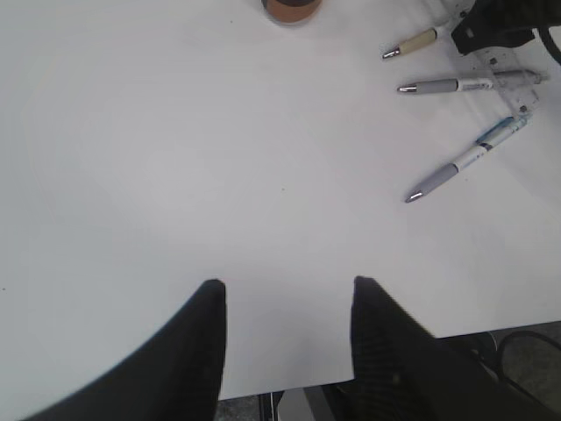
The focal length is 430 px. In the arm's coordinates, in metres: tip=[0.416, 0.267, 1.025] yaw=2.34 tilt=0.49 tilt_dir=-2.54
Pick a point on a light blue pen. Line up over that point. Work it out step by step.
Light blue pen: pixel (511, 124)
Going straight down, the gripper lands at: (258, 265)
Error right in the picture ≈ 0.233 m
Error up in the picture ≈ 0.132 m
Picture right, in the arm's axes = (cos(yaw), sin(yaw)) = (cos(2.34), sin(2.34)) = (-0.696, 0.718)
Picture up, in the arm's axes = (-sin(yaw), cos(yaw)) = (-0.718, -0.696)
Move = error right × picture right + error up × picture up = 0.233 × (-0.696, 0.718) + 0.132 × (-0.718, -0.696) = (-0.257, 0.075) m
Target = tip + move = (0.416, 0.267) + (-0.257, 0.075) = (0.159, 0.342) m
Length of the move = √((-0.257)² + 0.075²) = 0.268 m
Lined up to begin with (within 0.02 m)? 0.268 ≥ 0.02, so no
